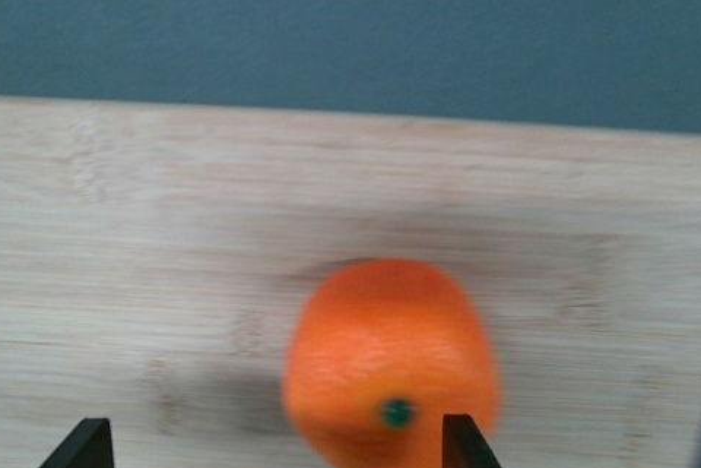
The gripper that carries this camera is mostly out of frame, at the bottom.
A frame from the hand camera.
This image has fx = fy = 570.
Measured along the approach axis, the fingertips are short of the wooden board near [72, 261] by 5 cm.
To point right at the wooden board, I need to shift 8 cm to the left and 5 cm up.
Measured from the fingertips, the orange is 4 cm away.
